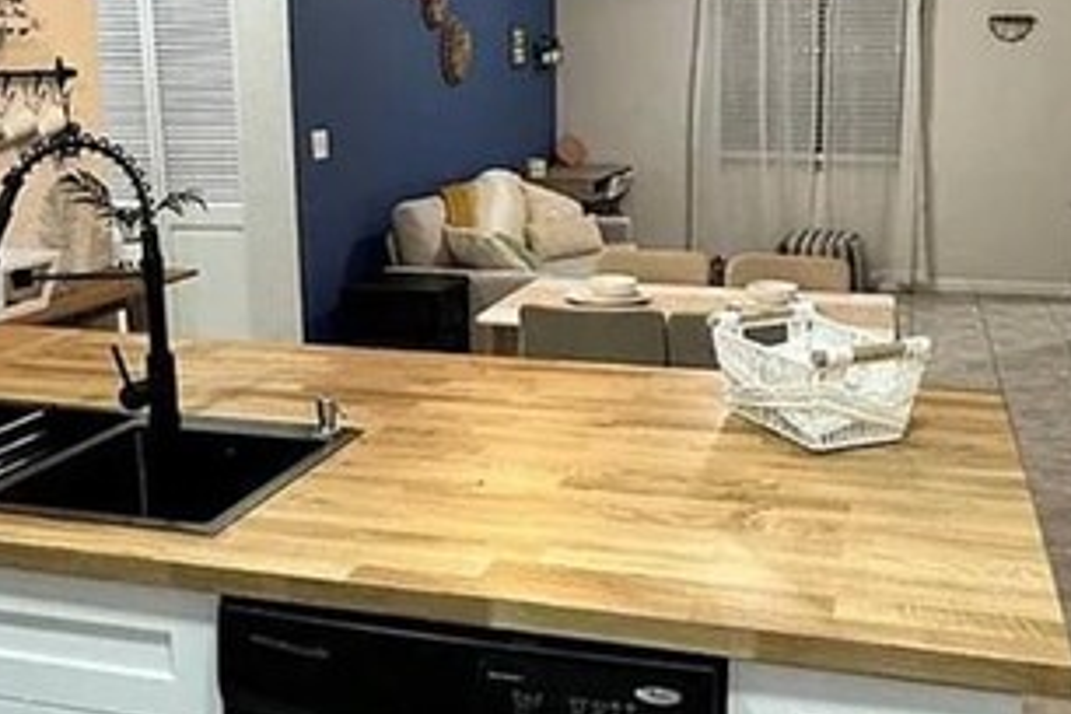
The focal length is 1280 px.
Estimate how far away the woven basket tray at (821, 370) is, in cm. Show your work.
Edges: (712, 331), (921, 394)
True size ~ 31.4 cm
Size in the image = sqrt((921 - 712)**2 + (394 - 331)**2) = 218 px
Depth = focal length * true size / size in the image = 1280 * 31.4 / 218 = 184.4 cm
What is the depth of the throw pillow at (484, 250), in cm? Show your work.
Edges: (445, 244), (534, 261)
True size ~ 39.5 cm
Size in the image = sqrt((534 - 445)**2 + (261 - 244)**2) = 91 px
Depth = focal length * true size / size in the image = 1280 * 39.5 / 91 = 555.6 cm
